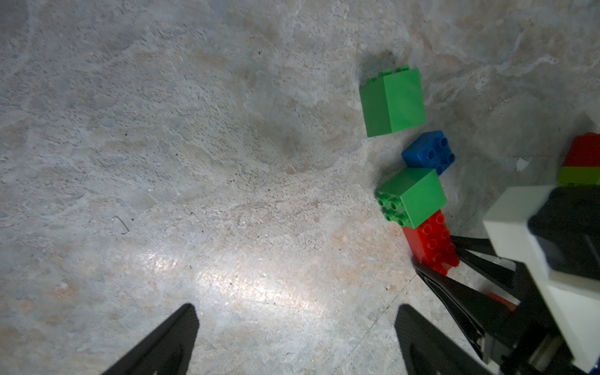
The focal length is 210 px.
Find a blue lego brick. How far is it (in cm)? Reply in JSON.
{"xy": [428, 152], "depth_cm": 18.0}
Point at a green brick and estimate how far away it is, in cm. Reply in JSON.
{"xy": [411, 196], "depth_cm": 17.0}
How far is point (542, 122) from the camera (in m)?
0.242
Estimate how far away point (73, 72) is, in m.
0.129
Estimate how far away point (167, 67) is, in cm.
14.2
